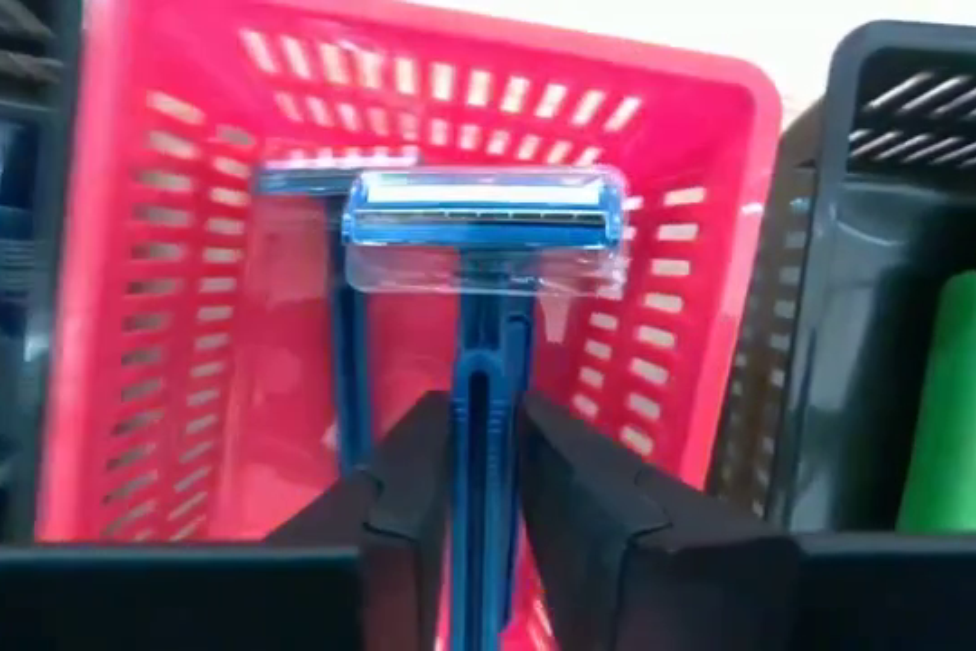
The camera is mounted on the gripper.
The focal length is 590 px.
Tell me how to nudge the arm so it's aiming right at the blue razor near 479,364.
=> left 0.3 cm, then up 1.4 cm
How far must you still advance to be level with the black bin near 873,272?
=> ~5.5 cm
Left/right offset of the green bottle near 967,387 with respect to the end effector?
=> right 11.5 cm
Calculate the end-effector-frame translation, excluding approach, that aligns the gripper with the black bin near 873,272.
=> right 10.6 cm, then up 1.4 cm
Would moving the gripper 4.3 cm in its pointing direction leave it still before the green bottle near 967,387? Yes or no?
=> no
